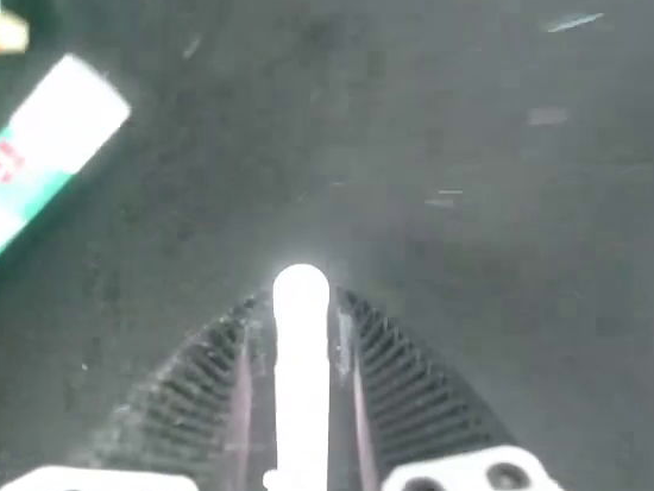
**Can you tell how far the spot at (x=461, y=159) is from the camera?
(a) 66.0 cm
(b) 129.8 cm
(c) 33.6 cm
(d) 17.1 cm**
d

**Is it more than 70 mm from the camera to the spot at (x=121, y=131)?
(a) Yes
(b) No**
a

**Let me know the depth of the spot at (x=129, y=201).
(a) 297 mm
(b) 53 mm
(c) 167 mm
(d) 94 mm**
c

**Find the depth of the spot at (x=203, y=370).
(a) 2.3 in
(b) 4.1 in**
b

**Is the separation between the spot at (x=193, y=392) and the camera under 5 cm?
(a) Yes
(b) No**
b

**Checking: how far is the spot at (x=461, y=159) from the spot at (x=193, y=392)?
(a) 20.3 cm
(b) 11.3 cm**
b

